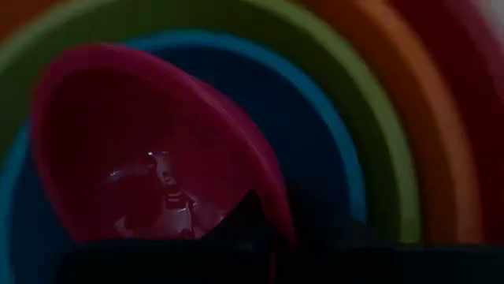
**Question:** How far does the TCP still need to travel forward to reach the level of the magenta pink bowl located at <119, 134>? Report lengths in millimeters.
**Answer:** Around 19 mm forward.

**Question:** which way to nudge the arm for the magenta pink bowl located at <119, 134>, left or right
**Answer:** Left, that's it.

